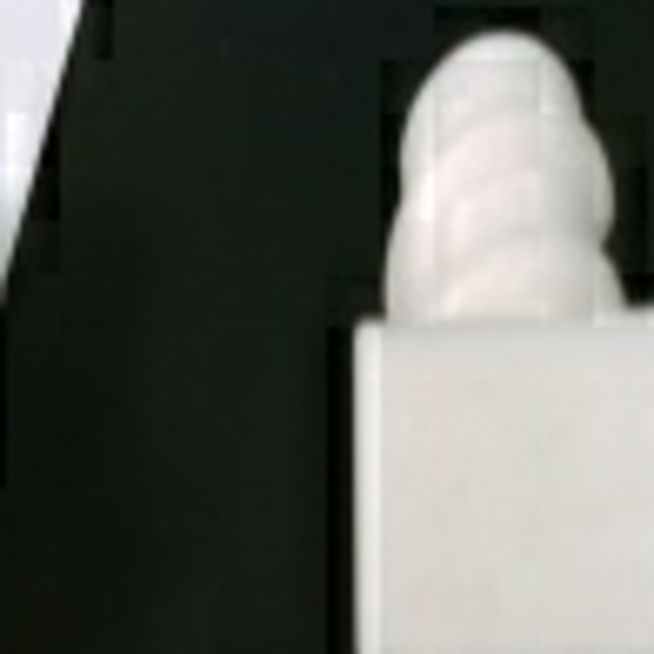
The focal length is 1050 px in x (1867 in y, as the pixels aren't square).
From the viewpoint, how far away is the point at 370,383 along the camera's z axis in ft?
0.291

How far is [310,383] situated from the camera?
12.5 cm

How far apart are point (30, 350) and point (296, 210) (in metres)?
0.034

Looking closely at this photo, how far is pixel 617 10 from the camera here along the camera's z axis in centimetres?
14.6

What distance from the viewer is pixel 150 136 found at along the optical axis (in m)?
0.141

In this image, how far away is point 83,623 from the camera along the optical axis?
115 millimetres

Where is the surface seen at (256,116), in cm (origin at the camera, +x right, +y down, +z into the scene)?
(-0.9, -1.6, 14.2)

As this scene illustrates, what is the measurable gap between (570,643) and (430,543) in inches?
0.46

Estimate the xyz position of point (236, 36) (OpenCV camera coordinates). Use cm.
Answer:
(-1.2, -2.2, 14.7)

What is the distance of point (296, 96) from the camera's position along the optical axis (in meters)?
0.143

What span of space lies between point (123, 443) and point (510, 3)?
0.063 m

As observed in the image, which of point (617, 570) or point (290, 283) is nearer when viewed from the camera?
point (617, 570)

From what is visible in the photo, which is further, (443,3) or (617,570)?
(443,3)

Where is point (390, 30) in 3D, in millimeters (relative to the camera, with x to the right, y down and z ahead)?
(9, -23, 146)

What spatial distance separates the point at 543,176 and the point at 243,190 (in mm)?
47

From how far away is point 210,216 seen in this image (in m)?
0.136

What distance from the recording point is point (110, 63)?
0.481ft

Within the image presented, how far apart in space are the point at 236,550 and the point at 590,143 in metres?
0.045

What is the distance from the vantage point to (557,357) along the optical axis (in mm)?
88

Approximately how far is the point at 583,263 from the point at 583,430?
0.015 meters
